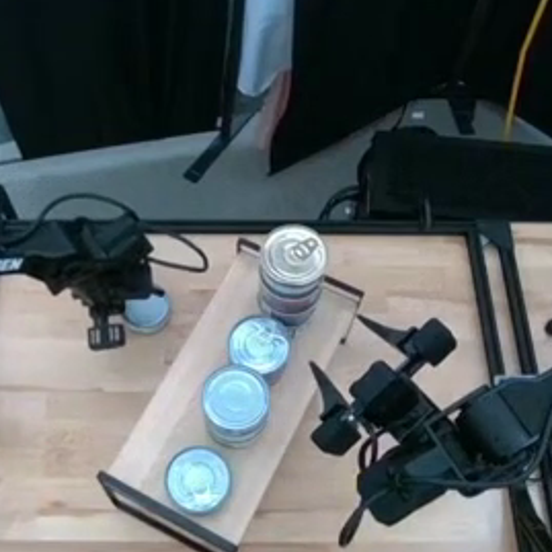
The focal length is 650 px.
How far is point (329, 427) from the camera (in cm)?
70.6
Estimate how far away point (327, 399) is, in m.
0.732
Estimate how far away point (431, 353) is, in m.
0.686
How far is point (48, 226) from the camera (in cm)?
84.1
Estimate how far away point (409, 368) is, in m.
0.710
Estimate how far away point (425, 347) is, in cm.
68.4
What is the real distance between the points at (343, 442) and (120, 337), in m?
0.407
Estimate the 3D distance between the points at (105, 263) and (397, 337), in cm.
39.4
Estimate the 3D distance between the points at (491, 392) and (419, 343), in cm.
10.0
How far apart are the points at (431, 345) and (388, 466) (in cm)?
15.0
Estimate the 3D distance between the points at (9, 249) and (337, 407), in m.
0.430
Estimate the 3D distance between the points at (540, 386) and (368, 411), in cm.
16.0
